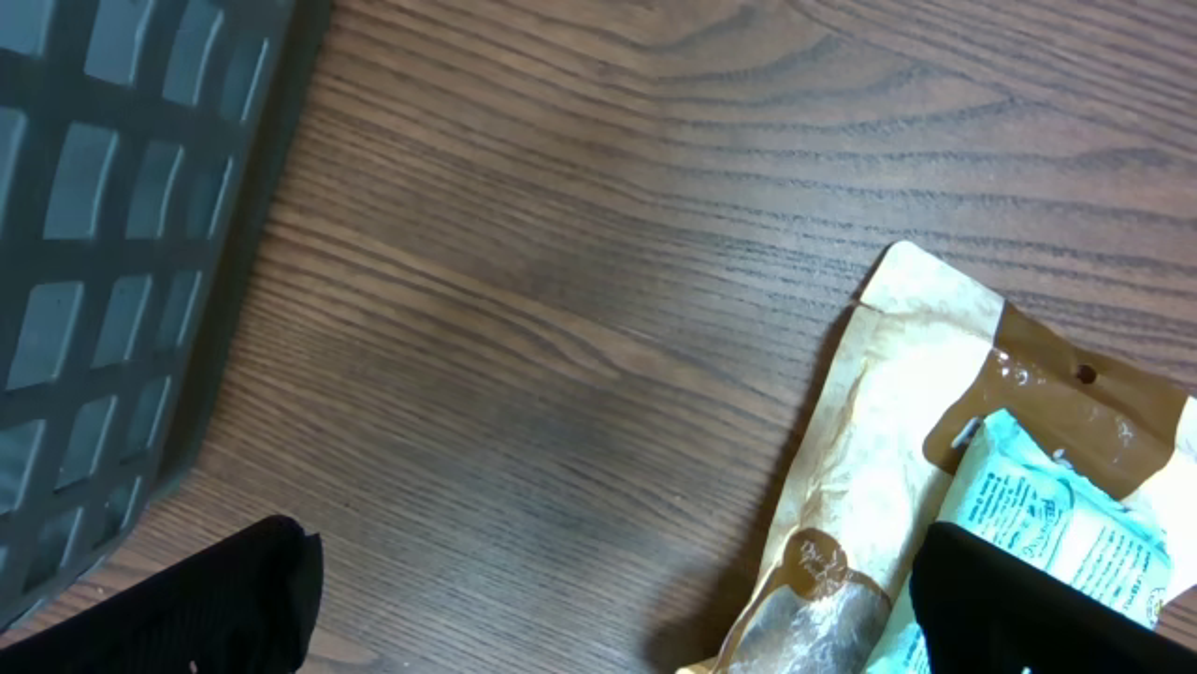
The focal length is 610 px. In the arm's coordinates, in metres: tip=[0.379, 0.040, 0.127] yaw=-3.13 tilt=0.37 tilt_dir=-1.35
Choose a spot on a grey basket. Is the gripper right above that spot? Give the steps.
Grey basket: at (143, 81)
Spot straight below the gripper: (628, 392)
Offset right in the picture ≈ -0.113 m
Offset up in the picture ≈ 0.089 m
Picture right, in the arm's axes = (cos(yaw), sin(yaw)) = (cos(-3.13), sin(-3.13)) = (-1.000, -0.012)
Picture up, in the arm's axes = (-sin(yaw), cos(yaw)) = (0.012, -1.000)
Move = offset right * picture right + offset up * picture up = -0.113 * (-1.000, -0.012) + 0.089 * (0.012, -1.000) = (0.114, -0.088) m
Goal = tip + move = (0.379, 0.040) + (0.114, -0.088) = (0.493, -0.048) m
Length of the move = sqrt(0.114^2 + (-0.088)^2) = 0.144 m
Lined up (within 0.02 m)? 0.144 >= 0.02, so no
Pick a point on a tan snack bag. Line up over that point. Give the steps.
Tan snack bag: at (945, 358)
Spot straight below the gripper: (628, 392)
Offset right in the picture ≈ 0.107 m
Offset up in the picture ≈ 0.018 m
Picture right, in the arm's axes = (cos(yaw), sin(yaw)) = (cos(-3.13), sin(-3.13)) = (-1.000, -0.012)
Picture up, in the arm's axes = (-sin(yaw), cos(yaw)) = (0.012, -1.000)
Move = offset right * picture right + offset up * picture up = 0.107 * (-1.000, -0.012) + 0.018 * (0.012, -1.000) = (-0.107, -0.019) m
Goal = tip + move = (0.379, 0.040) + (-0.107, -0.019) = (0.272, 0.021) m
Length of the move = sqrt((-0.107)^2 + (-0.019)^2) = 0.109 m
Lined up already (within 0.02 m)? 0.109 >= 0.02, so no
